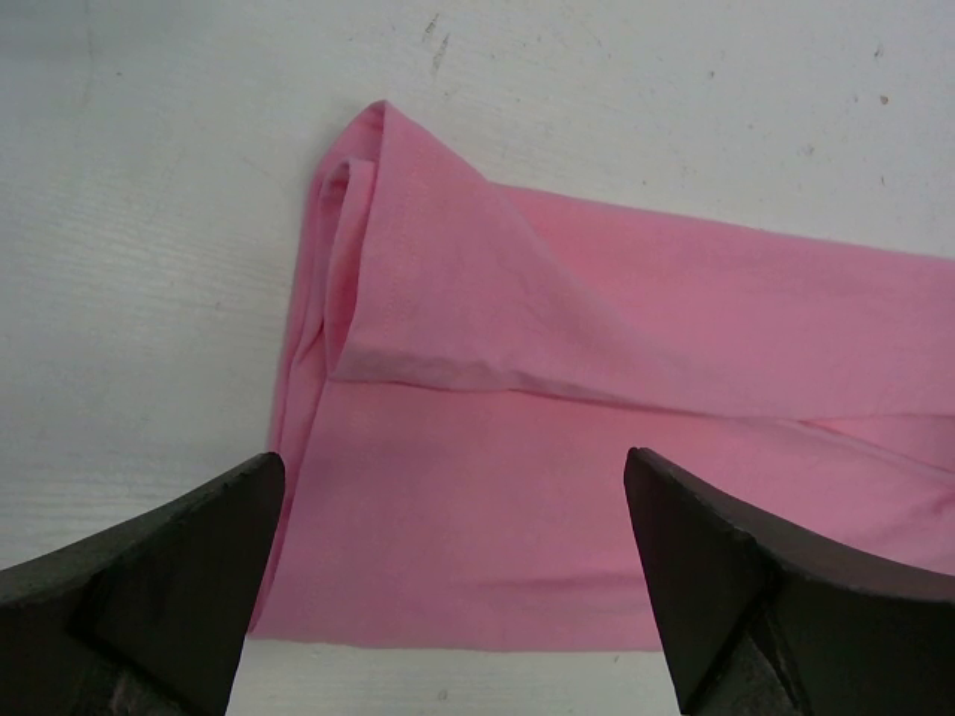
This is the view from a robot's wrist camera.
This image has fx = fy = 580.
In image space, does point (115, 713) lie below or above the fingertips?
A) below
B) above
A
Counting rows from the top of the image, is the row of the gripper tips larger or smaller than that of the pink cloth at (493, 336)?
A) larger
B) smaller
A
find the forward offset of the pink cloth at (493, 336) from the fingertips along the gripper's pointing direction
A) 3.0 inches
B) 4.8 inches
A
